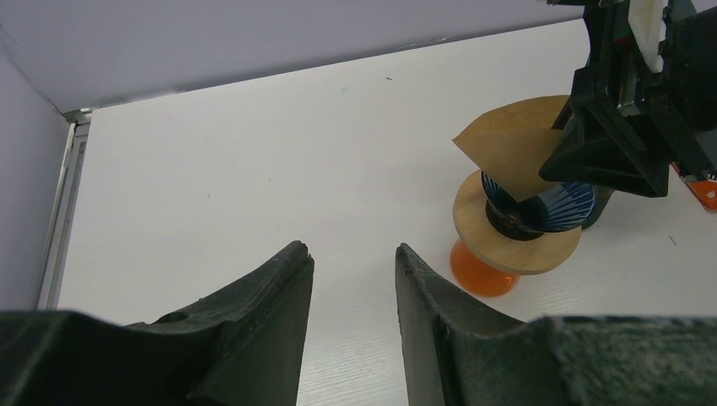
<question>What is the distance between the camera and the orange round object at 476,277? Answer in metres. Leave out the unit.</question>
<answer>0.45</answer>
